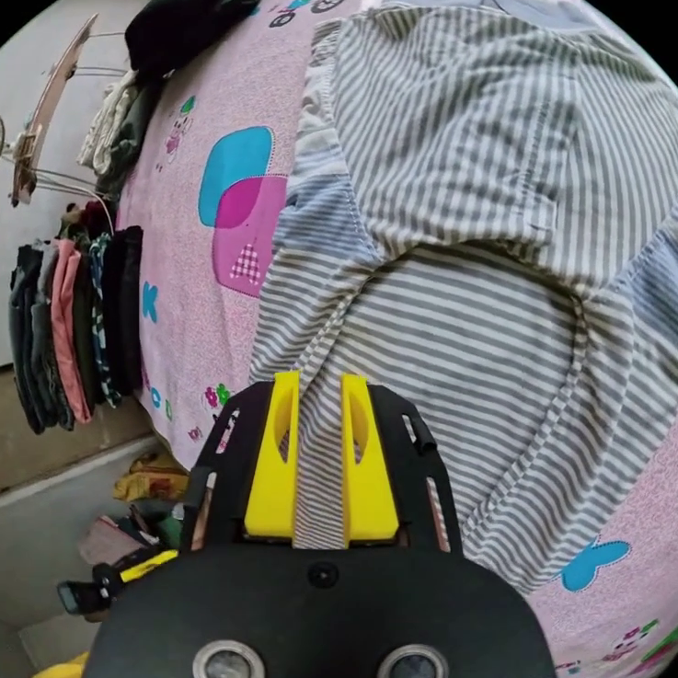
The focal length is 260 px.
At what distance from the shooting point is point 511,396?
133 millimetres

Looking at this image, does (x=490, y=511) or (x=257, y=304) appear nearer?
(x=490, y=511)

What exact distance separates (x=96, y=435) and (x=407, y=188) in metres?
2.148

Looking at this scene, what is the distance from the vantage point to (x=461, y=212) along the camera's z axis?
12.3 centimetres

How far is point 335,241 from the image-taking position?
6.85 inches

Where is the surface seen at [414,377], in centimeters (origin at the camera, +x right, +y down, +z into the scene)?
(4.7, 2.3, 15.7)

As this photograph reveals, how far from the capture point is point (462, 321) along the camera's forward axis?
5.56 inches

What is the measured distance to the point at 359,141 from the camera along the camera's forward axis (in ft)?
0.520

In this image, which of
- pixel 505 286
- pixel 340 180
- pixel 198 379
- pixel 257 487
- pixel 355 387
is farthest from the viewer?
pixel 198 379

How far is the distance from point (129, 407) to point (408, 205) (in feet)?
6.632

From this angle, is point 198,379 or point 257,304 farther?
point 198,379

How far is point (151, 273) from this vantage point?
1.327 feet

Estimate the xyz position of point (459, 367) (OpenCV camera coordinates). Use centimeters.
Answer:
(7.2, 1.5, 14.5)

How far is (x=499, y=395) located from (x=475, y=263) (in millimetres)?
77

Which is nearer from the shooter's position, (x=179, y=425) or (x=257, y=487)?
(x=257, y=487)

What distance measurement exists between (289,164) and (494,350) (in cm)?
23.1

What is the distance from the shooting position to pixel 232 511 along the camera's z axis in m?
0.053

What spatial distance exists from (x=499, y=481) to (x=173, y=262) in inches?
18.69

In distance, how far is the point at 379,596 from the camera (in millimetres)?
34

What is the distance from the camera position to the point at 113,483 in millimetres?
1283

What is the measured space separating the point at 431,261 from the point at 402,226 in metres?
0.026

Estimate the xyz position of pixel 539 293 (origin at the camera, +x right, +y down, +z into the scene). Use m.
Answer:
(0.111, -0.028, 0.119)

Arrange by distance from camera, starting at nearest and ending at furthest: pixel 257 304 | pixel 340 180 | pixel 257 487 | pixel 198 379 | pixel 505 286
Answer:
pixel 257 487, pixel 505 286, pixel 340 180, pixel 257 304, pixel 198 379
